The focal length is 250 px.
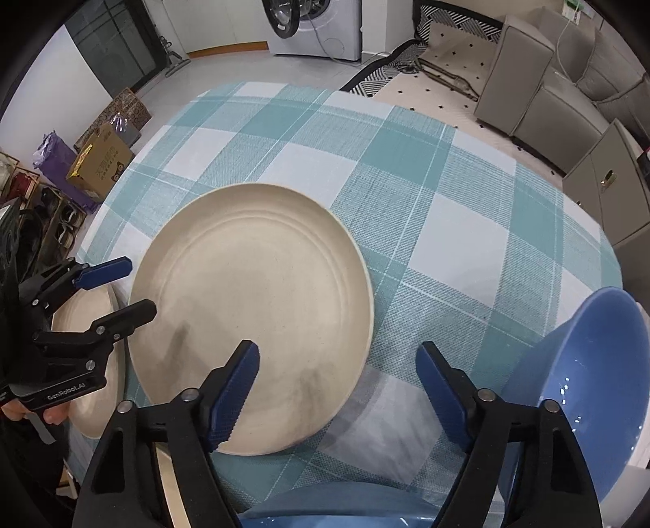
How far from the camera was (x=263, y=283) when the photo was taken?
0.590ft

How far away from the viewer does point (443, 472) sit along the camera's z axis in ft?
0.434

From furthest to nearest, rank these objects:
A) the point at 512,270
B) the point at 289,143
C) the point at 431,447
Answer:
1. the point at 289,143
2. the point at 512,270
3. the point at 431,447

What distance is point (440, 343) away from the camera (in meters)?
0.160

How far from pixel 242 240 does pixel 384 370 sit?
14.6cm

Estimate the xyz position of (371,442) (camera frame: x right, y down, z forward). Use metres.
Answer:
(0.023, 0.111, 0.145)

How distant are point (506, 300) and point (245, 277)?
20.6 centimetres

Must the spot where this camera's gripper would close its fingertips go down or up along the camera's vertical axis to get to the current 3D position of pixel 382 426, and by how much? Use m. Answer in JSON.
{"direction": "down", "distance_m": 0.062}

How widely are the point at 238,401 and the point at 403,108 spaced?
0.301 metres

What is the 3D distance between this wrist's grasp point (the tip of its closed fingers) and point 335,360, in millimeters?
26

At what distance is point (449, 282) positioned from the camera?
0.562ft

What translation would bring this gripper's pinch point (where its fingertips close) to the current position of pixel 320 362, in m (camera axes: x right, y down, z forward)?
(-0.012, 0.016, 0.027)

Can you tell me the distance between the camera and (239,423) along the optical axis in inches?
5.76

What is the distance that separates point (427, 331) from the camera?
0.536ft

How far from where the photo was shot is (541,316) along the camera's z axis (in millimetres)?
157

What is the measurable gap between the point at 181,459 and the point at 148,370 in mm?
156

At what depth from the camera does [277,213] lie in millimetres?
181

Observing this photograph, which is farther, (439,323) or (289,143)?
(289,143)

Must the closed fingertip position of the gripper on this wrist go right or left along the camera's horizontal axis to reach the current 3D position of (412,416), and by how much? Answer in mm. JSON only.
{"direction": "right", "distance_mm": 51}

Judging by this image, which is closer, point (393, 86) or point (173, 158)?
point (173, 158)

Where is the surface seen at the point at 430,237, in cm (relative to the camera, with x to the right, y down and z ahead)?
(7.3, -3.4, 18.2)

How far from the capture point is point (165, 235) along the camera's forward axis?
17.2 cm

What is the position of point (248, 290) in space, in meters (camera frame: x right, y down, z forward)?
(-0.067, 0.006, 0.179)

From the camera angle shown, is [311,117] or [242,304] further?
[311,117]

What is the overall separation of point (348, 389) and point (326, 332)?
42 millimetres

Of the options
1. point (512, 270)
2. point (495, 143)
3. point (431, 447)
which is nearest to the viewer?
point (431, 447)

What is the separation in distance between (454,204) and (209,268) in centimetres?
21.3
